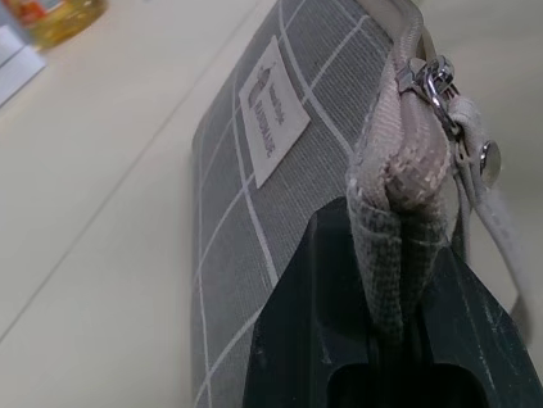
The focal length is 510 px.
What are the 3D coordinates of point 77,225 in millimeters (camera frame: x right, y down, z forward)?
(-102, 11, 279)

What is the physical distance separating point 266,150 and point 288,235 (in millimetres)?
37

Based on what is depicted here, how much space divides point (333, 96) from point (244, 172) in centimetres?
5.2

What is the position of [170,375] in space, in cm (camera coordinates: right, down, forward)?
(-3.2, 5.5, 16.9)

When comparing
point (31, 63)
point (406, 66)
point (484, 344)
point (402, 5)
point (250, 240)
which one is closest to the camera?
point (484, 344)

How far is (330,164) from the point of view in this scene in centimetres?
12.4

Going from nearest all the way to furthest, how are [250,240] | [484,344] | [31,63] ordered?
[484,344] < [250,240] < [31,63]

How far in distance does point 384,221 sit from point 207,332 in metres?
0.115

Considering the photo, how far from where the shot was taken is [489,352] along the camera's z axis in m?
0.059

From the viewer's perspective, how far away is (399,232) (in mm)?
60

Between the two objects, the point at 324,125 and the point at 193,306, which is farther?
the point at 193,306

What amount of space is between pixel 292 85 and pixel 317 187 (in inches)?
1.76

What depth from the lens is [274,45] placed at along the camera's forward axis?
0.180 meters

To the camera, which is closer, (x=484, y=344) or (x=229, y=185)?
(x=484, y=344)

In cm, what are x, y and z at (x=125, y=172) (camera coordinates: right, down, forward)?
(-8.3, -1.8, 29.5)

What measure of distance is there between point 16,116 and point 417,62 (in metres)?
0.473

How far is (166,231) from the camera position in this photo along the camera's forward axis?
233mm

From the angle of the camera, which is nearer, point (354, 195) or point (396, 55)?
point (354, 195)

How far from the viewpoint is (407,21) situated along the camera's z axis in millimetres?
109

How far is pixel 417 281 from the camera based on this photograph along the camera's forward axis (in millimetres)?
62

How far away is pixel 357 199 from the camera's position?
0.203 ft

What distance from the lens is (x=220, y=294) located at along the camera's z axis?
6.40 inches

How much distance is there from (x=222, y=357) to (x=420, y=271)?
0.097 metres
